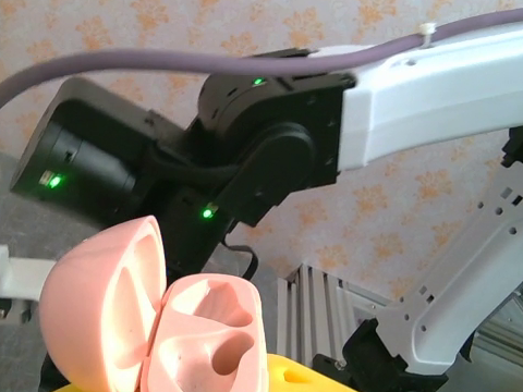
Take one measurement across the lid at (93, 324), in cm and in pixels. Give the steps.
Actual size ≈ 2.9 cm
Edges: (76, 386), (123, 223)
Apparent size = √((123 − 76)² + (386 − 223)²) = 170 px
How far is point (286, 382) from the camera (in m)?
0.07
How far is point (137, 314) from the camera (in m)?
0.07
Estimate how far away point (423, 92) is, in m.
0.22
